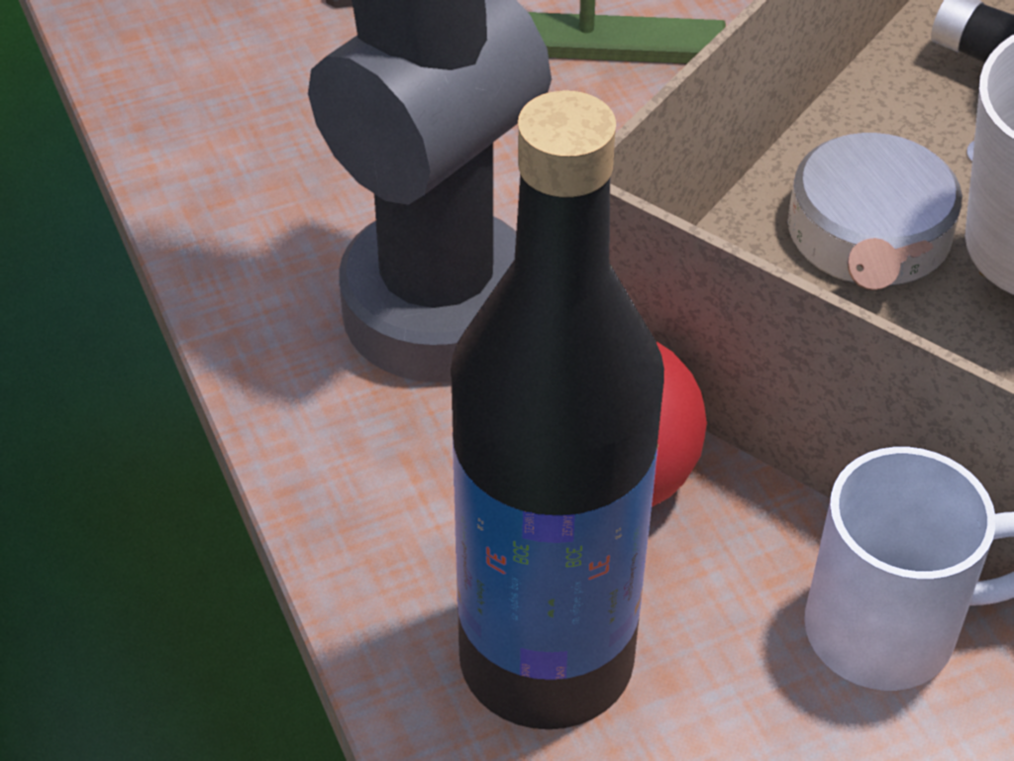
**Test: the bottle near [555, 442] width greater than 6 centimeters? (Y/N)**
Y

